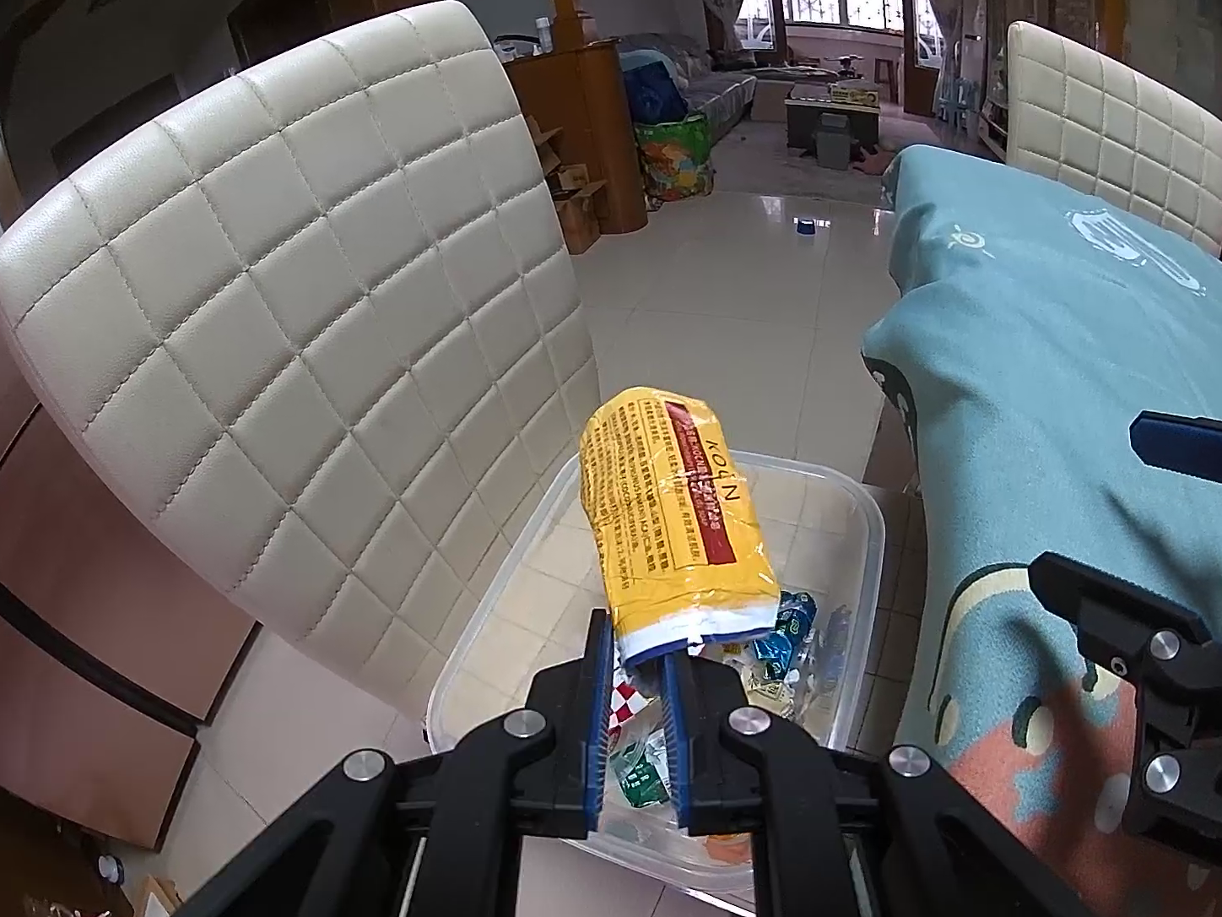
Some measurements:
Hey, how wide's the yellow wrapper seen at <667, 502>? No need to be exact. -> around 4 centimeters
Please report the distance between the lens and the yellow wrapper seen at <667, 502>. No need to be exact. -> around 12 centimeters
